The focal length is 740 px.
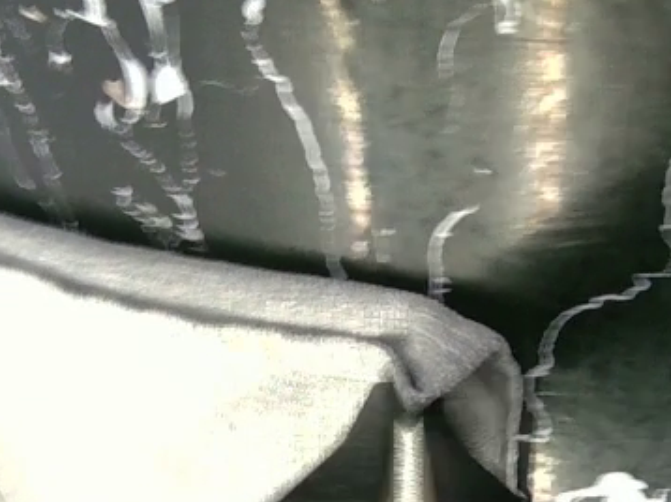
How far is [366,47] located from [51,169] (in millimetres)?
108

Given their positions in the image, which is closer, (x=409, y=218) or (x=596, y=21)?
(x=596, y=21)

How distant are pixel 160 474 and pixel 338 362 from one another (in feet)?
0.347

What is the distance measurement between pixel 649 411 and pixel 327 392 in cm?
7.3

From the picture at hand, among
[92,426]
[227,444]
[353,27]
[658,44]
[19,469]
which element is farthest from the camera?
[19,469]

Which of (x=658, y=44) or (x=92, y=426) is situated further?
(x=92, y=426)

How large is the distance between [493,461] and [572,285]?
4.5 centimetres

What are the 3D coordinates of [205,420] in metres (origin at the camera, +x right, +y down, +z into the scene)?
(-0.036, 0.047, 0.206)

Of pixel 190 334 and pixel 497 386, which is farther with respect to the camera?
pixel 190 334

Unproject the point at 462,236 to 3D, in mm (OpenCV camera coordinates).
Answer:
(23, -3, 134)

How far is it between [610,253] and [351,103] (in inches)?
2.09

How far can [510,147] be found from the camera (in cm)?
12.0

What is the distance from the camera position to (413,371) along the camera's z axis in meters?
0.145

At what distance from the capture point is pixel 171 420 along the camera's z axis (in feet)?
0.707

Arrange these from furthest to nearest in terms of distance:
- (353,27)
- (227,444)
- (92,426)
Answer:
(92,426)
(227,444)
(353,27)

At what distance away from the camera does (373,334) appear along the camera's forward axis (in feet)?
0.495

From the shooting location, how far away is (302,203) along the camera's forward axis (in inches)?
6.04

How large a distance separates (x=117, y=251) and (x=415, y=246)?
9.0 centimetres

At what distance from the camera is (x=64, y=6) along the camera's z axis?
17.0cm

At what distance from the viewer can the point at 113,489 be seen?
0.261m

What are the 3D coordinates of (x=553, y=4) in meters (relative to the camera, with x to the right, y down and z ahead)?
(0.032, -0.036, 0.107)

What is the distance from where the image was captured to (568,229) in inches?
4.73

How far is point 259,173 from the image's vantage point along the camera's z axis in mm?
157
